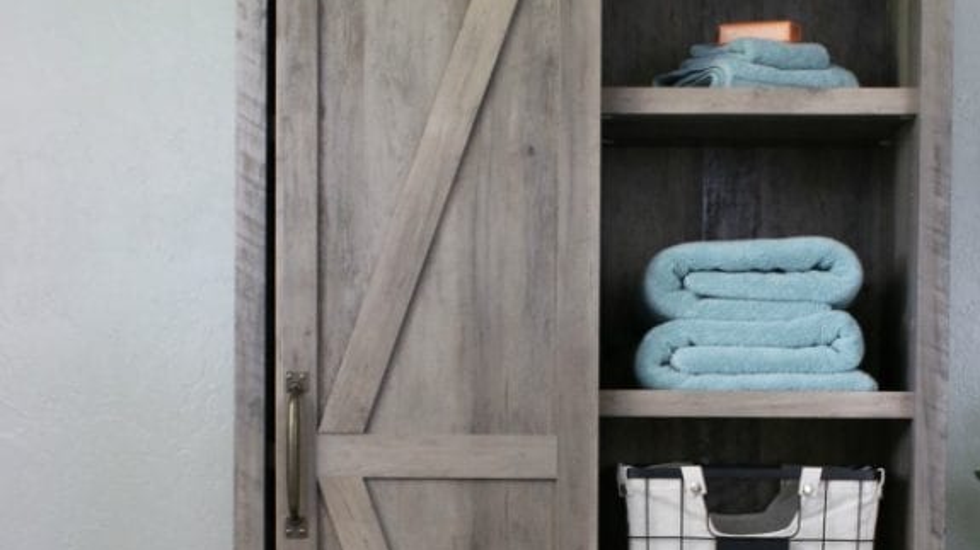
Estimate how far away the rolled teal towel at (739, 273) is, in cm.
277.5
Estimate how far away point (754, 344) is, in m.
2.766
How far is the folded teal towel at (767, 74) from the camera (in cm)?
276.4
